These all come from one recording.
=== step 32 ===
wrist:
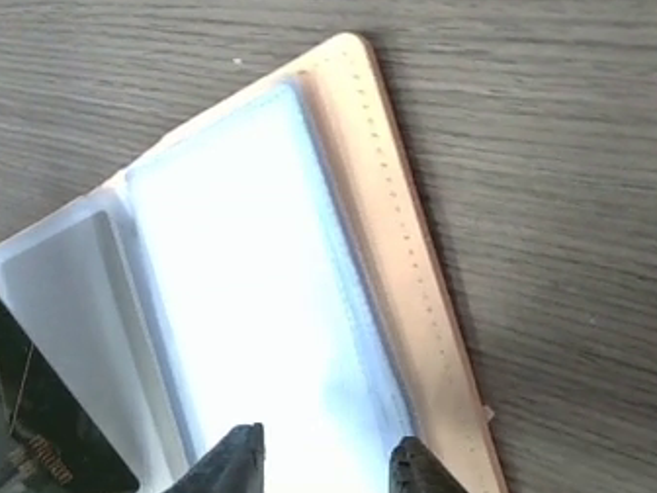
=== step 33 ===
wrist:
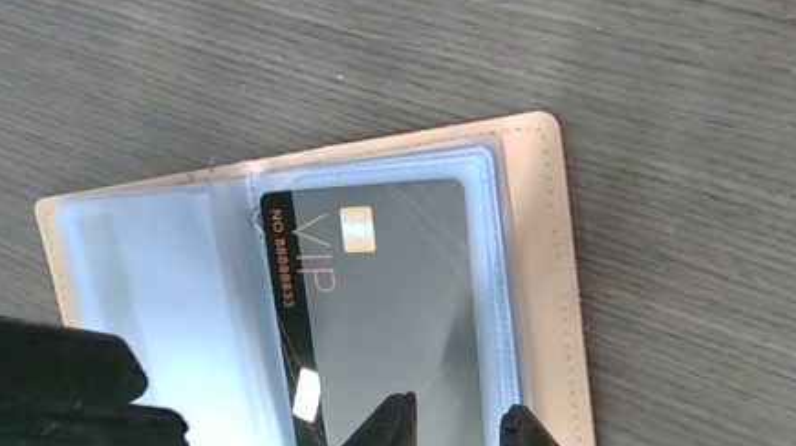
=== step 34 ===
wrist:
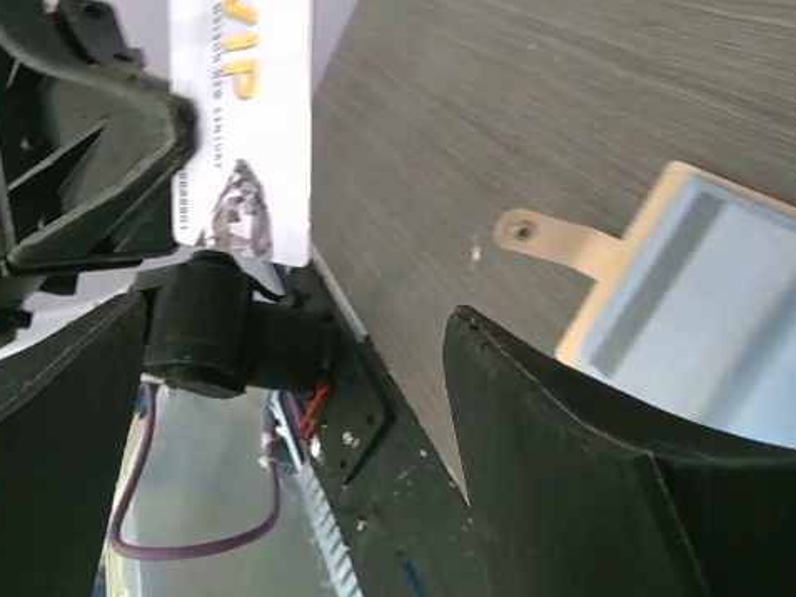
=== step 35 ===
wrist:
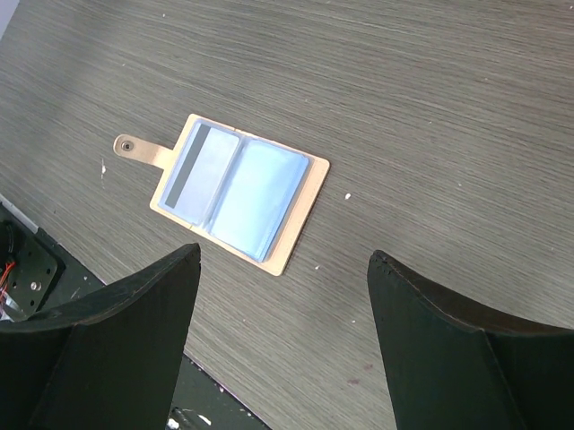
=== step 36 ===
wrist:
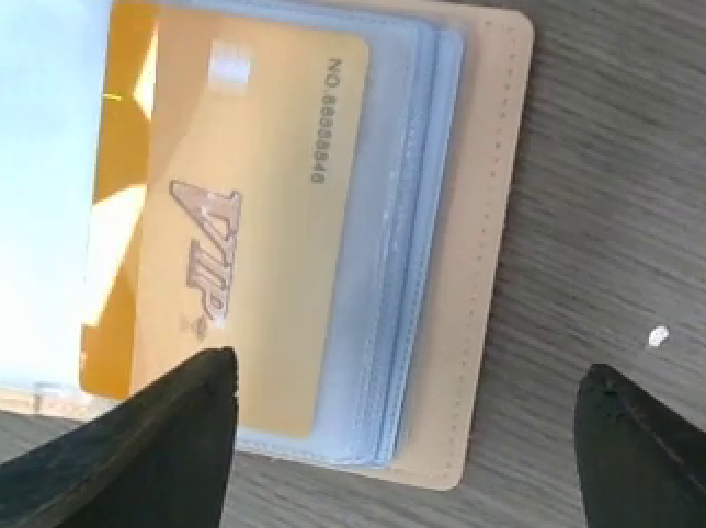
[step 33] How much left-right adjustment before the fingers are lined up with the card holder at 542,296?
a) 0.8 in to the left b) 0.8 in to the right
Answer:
b
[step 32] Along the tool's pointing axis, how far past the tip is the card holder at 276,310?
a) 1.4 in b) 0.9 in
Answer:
a
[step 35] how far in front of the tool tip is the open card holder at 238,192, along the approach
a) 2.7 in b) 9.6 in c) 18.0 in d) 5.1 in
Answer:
d
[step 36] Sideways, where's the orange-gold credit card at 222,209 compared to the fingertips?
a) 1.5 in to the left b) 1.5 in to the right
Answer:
a
